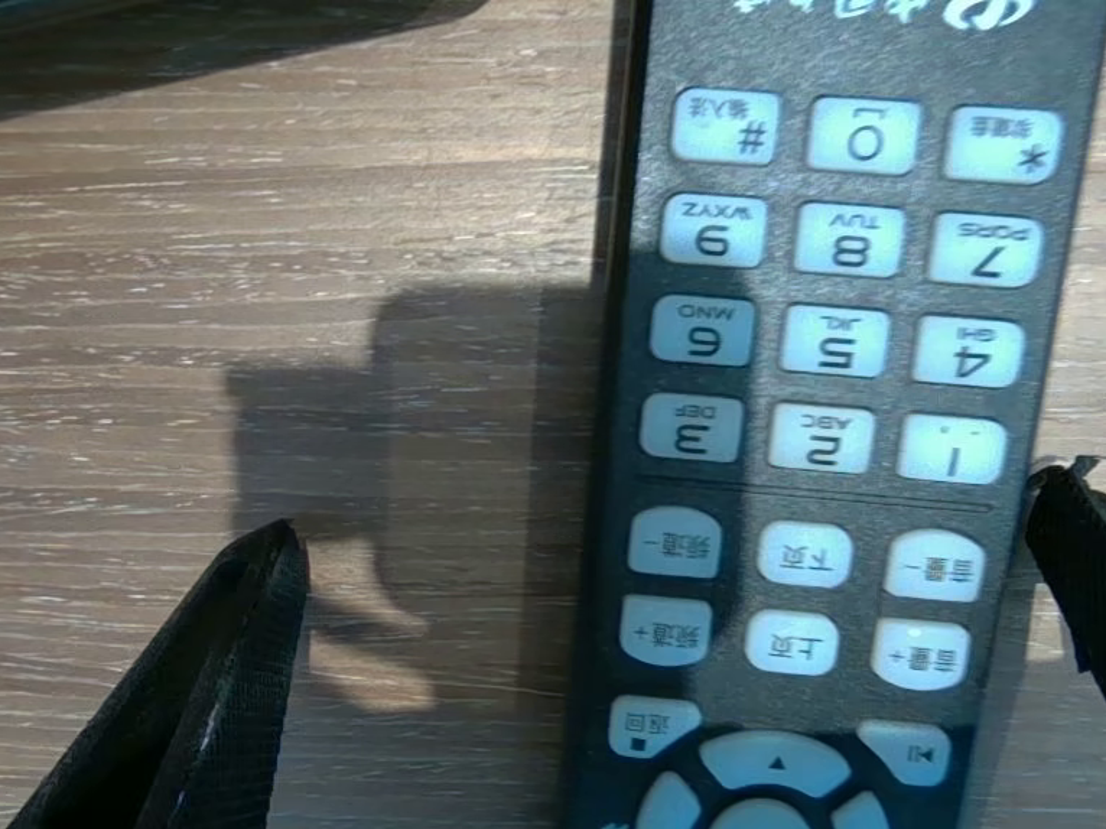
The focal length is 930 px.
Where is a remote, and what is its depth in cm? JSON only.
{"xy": [846, 185], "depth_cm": 10.1}
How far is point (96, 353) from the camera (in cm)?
12.3
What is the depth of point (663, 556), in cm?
11.0
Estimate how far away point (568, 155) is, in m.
0.117
